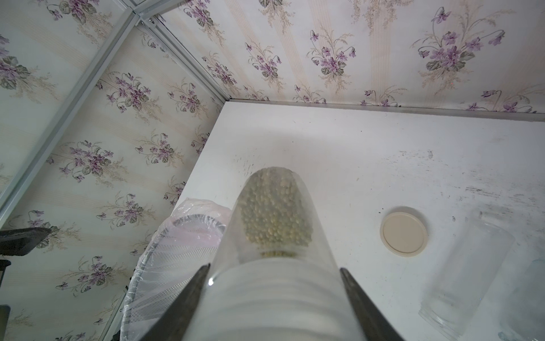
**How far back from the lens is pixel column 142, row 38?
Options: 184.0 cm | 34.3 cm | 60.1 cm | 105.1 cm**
60.1 cm

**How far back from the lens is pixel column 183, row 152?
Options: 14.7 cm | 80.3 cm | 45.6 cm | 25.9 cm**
80.3 cm

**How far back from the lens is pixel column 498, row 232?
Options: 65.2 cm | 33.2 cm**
33.2 cm

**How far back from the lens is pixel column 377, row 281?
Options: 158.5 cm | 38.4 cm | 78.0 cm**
38.4 cm

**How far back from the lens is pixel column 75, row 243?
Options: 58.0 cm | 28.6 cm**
58.0 cm

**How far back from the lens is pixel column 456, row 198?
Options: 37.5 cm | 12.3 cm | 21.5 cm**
37.5 cm

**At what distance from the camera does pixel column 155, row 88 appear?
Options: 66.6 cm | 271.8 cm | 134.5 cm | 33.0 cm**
66.6 cm

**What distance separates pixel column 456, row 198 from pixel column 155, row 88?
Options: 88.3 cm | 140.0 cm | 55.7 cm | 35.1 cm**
88.3 cm

